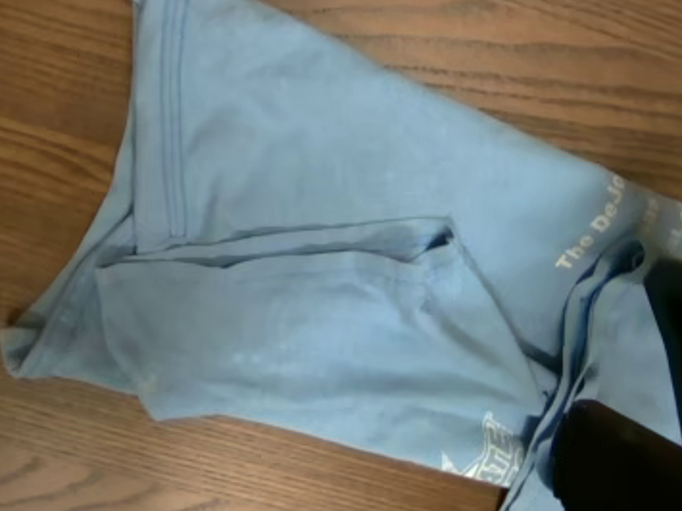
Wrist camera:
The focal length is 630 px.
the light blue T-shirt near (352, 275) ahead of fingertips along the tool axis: 7 inches
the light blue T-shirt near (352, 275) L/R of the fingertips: right
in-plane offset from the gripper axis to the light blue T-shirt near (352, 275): right: 2 inches and down: 4 inches
